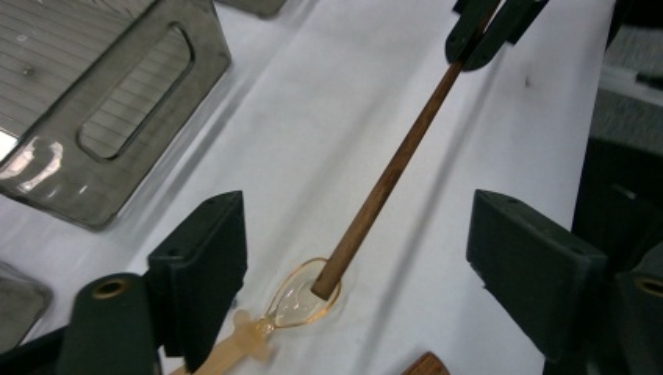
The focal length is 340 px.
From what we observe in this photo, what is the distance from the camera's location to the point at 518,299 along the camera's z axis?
81mm

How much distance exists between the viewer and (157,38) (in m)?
0.17

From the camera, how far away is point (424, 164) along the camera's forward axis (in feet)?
0.70

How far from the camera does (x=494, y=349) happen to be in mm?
171

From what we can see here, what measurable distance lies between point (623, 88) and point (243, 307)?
4.262 ft

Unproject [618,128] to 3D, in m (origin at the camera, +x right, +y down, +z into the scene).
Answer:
(0.829, -0.171, 0.972)

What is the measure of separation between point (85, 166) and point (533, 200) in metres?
0.25

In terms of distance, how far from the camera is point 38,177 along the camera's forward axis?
5.74 inches

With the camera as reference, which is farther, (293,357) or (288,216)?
(288,216)

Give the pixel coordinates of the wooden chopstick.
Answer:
(391, 175)

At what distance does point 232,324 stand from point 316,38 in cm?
20.7

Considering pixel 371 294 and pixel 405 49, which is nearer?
pixel 371 294

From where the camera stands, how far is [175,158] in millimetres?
216

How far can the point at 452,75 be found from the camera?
15.6 centimetres

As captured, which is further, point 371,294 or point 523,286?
point 371,294

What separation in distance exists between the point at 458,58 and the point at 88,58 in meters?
0.26

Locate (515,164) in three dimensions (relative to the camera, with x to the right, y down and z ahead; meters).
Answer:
(0.116, -0.015, 0.213)

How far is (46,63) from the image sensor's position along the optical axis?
247mm
